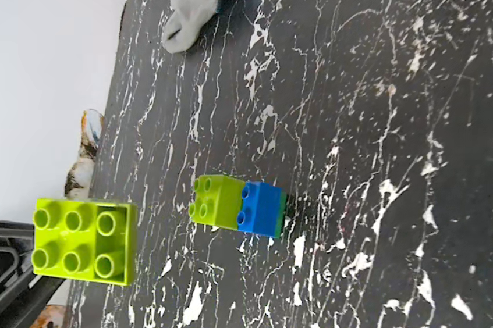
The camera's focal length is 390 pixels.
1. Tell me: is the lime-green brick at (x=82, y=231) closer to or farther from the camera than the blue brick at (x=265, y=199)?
closer
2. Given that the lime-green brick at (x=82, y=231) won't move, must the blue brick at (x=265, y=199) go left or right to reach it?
left
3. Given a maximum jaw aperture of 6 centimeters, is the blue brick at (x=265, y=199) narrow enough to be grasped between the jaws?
Yes
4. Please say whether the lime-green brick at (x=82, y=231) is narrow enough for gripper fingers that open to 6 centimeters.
Yes
